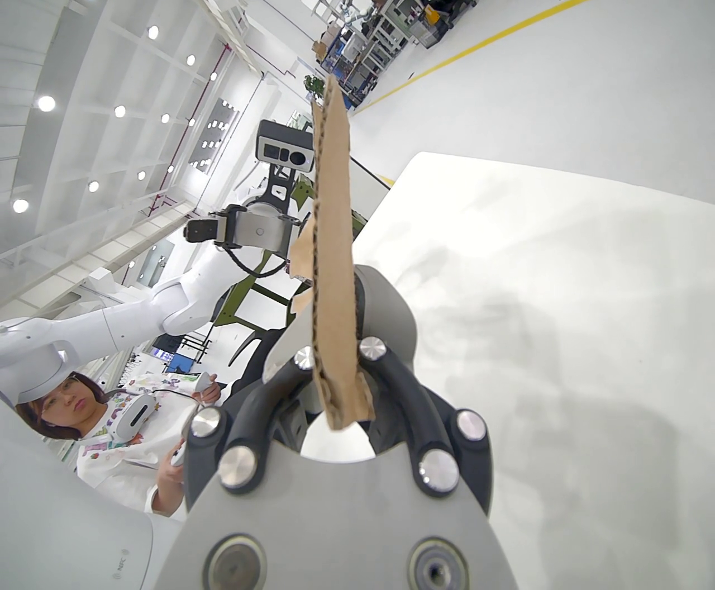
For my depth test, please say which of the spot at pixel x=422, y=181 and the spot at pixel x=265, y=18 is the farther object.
spot at pixel x=265, y=18
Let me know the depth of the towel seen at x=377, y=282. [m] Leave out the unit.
Not visible.
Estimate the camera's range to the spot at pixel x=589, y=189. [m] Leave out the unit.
0.24
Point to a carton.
x=331, y=223
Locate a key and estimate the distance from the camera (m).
Not in frame.
